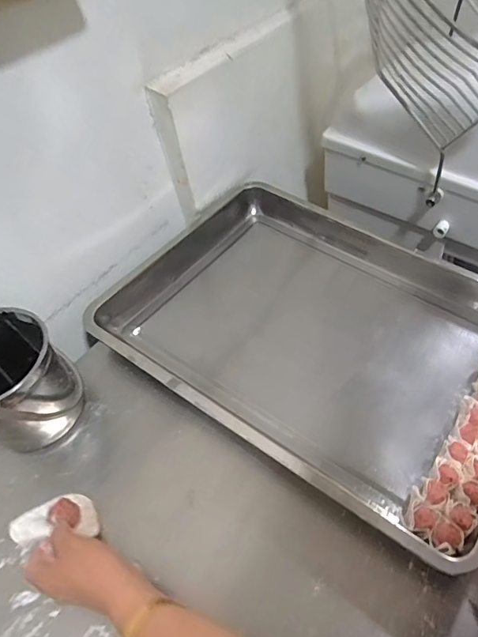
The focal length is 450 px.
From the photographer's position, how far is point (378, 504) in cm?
49.0

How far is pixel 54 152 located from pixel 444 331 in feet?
1.852

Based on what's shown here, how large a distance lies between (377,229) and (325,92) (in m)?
0.290

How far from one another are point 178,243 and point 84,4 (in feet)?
1.071

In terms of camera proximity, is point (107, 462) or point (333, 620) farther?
point (107, 462)

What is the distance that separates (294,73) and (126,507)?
74.7cm

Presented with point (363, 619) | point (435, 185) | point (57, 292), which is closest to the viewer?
point (363, 619)

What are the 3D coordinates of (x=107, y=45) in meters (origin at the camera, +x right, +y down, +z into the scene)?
(-0.147, -0.324, 0.578)

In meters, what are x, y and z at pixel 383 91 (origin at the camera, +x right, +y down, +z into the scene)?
(0.248, -0.382, 0.723)

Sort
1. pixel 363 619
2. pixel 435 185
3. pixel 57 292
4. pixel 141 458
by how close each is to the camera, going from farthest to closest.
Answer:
pixel 435 185, pixel 57 292, pixel 141 458, pixel 363 619

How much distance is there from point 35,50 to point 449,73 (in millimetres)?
508

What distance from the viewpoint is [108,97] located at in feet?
2.003

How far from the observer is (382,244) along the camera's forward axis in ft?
2.261

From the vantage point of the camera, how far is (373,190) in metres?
0.840

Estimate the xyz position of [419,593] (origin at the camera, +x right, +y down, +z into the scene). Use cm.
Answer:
(19.1, 29.0, 43.6)

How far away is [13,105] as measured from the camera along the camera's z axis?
535 mm

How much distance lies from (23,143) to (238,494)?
1.539 feet

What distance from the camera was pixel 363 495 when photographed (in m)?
0.500

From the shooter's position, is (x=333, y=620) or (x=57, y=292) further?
(x=57, y=292)

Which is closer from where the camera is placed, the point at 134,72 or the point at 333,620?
the point at 333,620

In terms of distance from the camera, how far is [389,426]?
54.9 centimetres

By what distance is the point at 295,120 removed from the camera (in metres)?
0.863

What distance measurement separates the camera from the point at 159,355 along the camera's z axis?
671 mm
